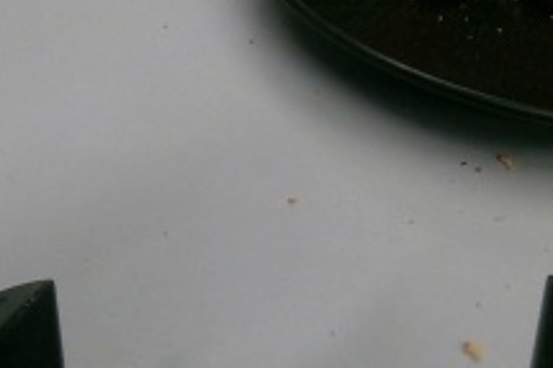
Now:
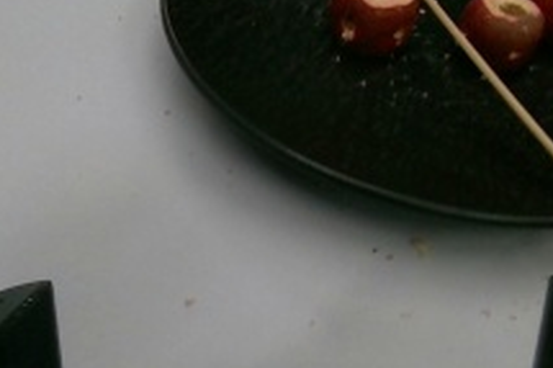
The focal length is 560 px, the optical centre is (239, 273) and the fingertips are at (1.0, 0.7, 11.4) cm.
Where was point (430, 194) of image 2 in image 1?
[525, 101]
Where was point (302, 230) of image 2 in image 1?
[391, 144]
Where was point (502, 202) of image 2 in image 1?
out of view
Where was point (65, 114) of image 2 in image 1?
[153, 39]
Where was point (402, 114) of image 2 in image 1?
[480, 45]
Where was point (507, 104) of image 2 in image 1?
out of view
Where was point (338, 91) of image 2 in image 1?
[417, 23]
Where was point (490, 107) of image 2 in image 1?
out of view
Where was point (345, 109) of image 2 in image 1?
[427, 37]
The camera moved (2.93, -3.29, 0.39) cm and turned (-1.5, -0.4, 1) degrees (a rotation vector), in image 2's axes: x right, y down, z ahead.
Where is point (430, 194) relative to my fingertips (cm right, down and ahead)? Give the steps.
Match in image 1: (525, 101)
Lens distortion: small
With the camera's turn undone = (525, 101) rotated by (1.5, 0.4, -1) degrees = (529, 79)
Shift in y = 79 - 194 = -115 px
Pixels from centre = 79 - 273 = -194 px
Depth = (focal length * move down - pixels from centre * move ahead) / shift = (560 * (-3.29) - (-194) * 0.39) / (-115) = (-1842.4 - (-75.66)) / (-115) = -1766.74 / (-115) = 15.4 cm
Right of the camera = (x - centre x) * depth / focal length = (430 - 239) * 15.4 / 560 = 5.3 cm
Down from the camera = (y - centre y) * depth / focal length = (194 - 273) * 15.4 / 560 = -2.2 cm
Offset = (right, down, depth) - fingertips = (5.3, -2.2, 15.4) - (1.0, 0.7, 11.4) = (4.3, -2.9, 4.0) cm
Between the fingers? no
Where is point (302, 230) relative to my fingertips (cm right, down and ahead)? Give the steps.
Match in image 1: (391, 144)
Lens distortion: small
With the camera's turn undone = (391, 144) rotated by (1.5, 0.4, -1) degrees = (394, 126)
Shift in y = 126 - 230 = -104 px
Pixels from centre = 126 - 273 = -147 px
Depth = (focal length * move down - pixels from centre * move ahead) / shift = (560 * (-3.29) - (-147) * 0.39) / (-104) = (-1842.4 - (-57.33)) / (-104) = -1785.07 / (-104) = 17.2 cm
Right of the camera = (x - centre x) * depth / focal length = (302 - 239) * 17.2 / 560 = 1.9 cm
Down from the camera = (y - centre y) * depth / focal length = (230 - 273) * 17.2 / 560 = -1.3 cm
Offset = (right, down, depth) - fingertips = (1.9, -1.3, 17.2) - (1.0, 0.7, 11.4) = (0.9, -2.0, 5.8) cm
Between the fingers? no
